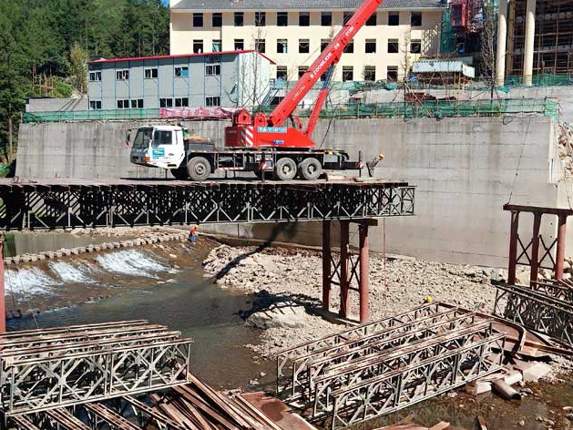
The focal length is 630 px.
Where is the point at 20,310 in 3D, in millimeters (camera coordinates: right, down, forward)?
(-10507, 3760, 25008)

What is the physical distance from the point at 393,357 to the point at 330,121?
2299 centimetres

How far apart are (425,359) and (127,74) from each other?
136 ft

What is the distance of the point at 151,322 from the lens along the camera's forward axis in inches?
957

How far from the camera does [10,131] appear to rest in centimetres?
5748

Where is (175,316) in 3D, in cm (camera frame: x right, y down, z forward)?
(-443, 405, 2526)

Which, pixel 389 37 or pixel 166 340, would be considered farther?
pixel 389 37

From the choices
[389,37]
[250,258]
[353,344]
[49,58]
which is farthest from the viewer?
[49,58]

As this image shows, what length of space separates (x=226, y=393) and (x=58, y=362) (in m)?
4.73

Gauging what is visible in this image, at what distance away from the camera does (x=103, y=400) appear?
13622 millimetres

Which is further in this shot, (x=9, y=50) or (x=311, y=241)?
(x=9, y=50)

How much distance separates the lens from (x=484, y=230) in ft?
102

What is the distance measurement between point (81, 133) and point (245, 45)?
62.2 ft

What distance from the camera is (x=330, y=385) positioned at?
49.2 ft

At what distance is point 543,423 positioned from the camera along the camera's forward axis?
1575cm

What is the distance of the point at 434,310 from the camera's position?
20.7m

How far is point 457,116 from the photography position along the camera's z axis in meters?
32.3

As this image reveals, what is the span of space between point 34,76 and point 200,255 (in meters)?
47.4

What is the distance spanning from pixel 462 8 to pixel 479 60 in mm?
4529

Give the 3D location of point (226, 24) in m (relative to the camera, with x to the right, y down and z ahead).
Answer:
(-5.52, -17.54, 58.18)

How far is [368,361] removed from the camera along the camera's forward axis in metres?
15.3

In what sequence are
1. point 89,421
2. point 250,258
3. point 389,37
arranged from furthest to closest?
point 389,37, point 250,258, point 89,421

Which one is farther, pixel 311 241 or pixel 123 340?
pixel 311 241
